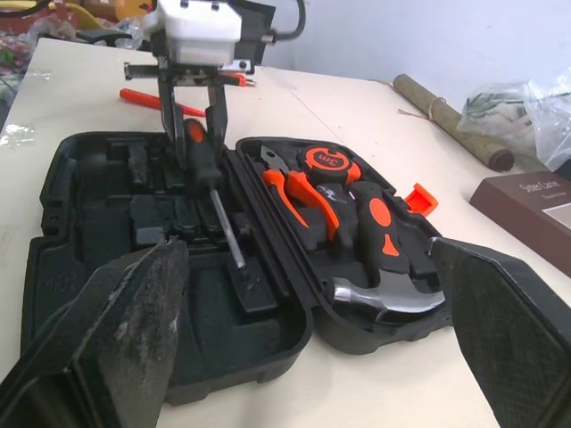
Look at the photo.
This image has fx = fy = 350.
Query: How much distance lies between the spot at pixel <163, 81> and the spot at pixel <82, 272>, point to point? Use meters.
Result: I'd say 0.161 metres.
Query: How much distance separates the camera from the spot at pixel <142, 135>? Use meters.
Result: About 0.322 metres from the camera.
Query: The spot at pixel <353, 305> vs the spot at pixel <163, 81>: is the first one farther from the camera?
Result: No
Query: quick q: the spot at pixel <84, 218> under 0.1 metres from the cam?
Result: No
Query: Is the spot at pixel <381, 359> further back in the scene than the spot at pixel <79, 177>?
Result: No
